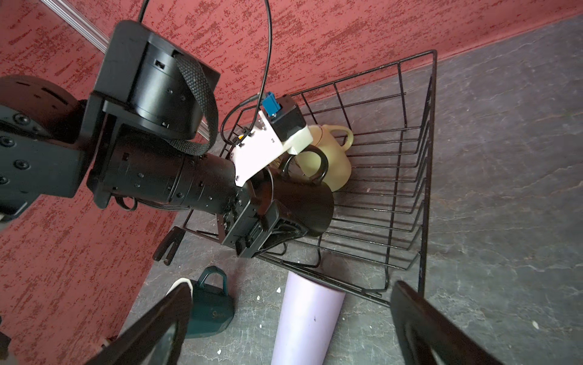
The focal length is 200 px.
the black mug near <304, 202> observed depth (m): 0.253
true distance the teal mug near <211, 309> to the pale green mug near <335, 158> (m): 0.327
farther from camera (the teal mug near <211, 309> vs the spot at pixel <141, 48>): teal mug near <211, 309>
